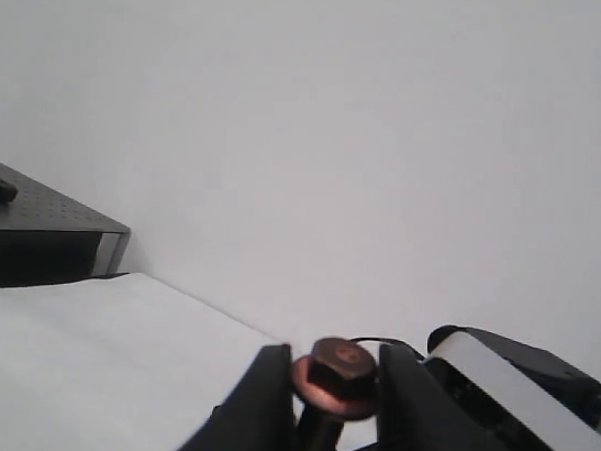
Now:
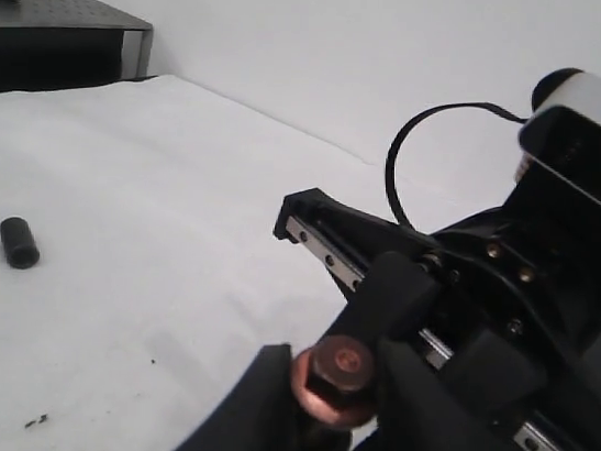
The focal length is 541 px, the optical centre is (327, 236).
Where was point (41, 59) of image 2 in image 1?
[17, 258]
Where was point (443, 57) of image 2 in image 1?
[389, 273]
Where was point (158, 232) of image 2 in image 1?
[95, 439]
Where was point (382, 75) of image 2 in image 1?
[336, 284]
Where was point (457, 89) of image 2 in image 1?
[403, 301]
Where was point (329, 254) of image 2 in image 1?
out of view
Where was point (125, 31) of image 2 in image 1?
[104, 233]
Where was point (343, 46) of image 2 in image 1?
[301, 257]
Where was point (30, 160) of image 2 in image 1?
out of view
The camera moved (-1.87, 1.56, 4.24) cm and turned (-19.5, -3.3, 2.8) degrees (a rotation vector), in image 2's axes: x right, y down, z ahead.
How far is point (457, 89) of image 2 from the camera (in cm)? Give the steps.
Match in image 1: (403, 301)
Lens distortion: small
Corrected for the turn = (403, 301) rotated by (19.5, 3.3, -2.8) degrees = (436, 110)
Parallax in x = 436 - 457 = -21 px
Pixels from centre = 436 - 327 = 109 px
Depth = (focal length * move right - pixels from centre * move ahead) / parallax = (541 * (-1.87) - 109 * 4.24) / (-21) = (-1011.67 - 462.16) / (-21) = -1473.83 / (-21) = 70.2 cm
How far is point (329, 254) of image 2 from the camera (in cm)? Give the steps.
Match in image 1: out of view, so can't triangulate
Depth by eye ≈ 20.2 cm
